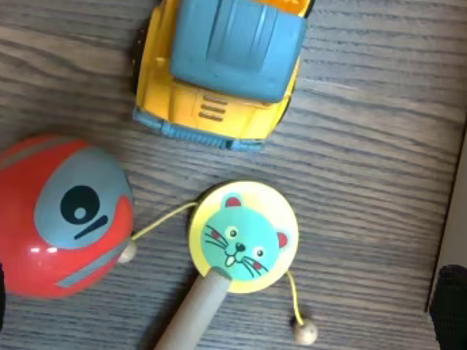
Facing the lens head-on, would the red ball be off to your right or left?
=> Right.
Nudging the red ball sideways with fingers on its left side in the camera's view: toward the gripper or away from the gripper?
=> Toward the gripper.
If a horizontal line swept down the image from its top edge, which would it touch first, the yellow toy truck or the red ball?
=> The yellow toy truck.
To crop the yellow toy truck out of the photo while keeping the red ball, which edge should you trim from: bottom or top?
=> Top.
